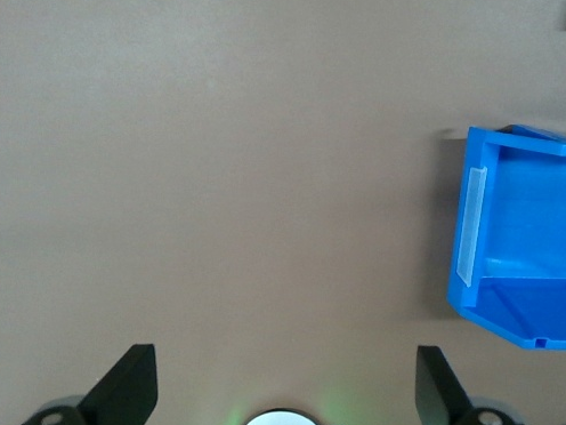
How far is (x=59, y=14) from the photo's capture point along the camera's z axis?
1.869ft

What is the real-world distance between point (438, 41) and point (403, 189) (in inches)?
7.63

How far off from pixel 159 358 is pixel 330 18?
56.5 cm

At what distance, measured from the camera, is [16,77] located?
0.60 metres

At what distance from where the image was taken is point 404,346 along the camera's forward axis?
0.68 metres

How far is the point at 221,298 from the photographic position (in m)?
0.68

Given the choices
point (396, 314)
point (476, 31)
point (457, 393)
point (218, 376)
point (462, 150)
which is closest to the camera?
point (457, 393)

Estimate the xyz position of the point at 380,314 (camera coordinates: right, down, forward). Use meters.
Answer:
(0.148, 0.154, 0.662)

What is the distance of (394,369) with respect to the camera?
689 millimetres

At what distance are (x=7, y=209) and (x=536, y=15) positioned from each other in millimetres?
760

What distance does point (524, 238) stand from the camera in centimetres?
60.4

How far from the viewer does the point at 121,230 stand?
2.151ft

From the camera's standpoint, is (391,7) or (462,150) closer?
(391,7)

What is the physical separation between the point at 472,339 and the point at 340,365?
20.9cm

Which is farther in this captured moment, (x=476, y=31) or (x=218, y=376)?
(x=218, y=376)

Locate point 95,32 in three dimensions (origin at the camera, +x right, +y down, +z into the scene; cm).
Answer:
(-23.7, -22.8, 57.2)

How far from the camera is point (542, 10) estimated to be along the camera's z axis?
51.2 cm

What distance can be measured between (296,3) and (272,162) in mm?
202

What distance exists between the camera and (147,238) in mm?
656

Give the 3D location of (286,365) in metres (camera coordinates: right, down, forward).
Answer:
(0.007, 0.241, 0.704)

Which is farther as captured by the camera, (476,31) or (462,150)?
(462,150)

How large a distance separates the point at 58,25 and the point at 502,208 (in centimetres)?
63.3

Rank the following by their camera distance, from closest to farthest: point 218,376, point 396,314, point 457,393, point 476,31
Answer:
1. point 457,393
2. point 476,31
3. point 396,314
4. point 218,376
